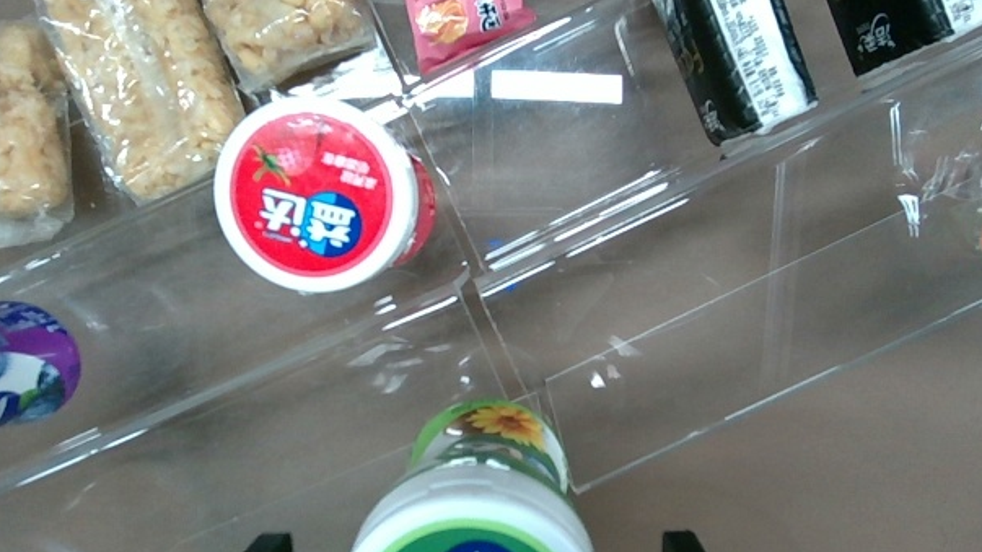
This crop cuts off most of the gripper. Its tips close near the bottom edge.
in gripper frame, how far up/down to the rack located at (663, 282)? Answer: up by 5.1 centimetres
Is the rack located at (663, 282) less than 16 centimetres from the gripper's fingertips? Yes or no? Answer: no
